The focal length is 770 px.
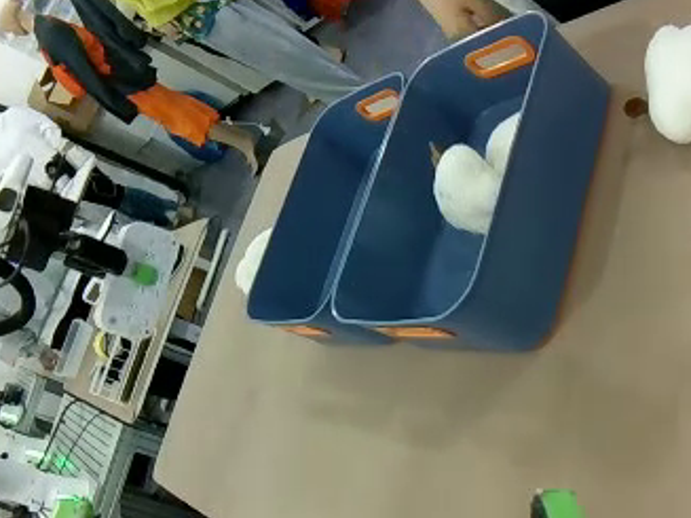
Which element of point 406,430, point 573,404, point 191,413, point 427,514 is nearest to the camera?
point 573,404

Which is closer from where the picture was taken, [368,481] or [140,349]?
[368,481]

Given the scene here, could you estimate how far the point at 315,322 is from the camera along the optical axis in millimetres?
721

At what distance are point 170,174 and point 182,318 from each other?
3.263 metres

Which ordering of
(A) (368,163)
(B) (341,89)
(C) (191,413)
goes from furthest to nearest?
1. (B) (341,89)
2. (C) (191,413)
3. (A) (368,163)

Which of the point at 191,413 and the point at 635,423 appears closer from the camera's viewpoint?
the point at 635,423

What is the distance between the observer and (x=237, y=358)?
1.074m

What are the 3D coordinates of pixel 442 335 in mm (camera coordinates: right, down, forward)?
(74, 58, 574)

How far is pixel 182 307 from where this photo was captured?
218.0 cm

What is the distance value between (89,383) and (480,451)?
6.129 feet

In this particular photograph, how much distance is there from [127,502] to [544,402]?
1.933m

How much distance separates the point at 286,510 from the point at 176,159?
4.690m

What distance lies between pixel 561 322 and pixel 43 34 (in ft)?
13.417

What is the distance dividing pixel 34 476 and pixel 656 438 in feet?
6.486

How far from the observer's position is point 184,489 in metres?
1.046

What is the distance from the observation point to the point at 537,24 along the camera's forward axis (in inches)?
23.72

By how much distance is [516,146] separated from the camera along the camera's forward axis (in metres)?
0.540

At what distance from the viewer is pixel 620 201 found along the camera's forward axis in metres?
0.566

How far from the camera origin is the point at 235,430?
0.979 m

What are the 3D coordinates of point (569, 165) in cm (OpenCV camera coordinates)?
(17.5, -7.4, 57.9)

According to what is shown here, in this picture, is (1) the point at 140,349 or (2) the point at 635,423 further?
(1) the point at 140,349

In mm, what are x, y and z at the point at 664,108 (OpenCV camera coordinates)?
(232, -112, 518)

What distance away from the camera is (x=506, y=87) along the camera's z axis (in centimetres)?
71.6
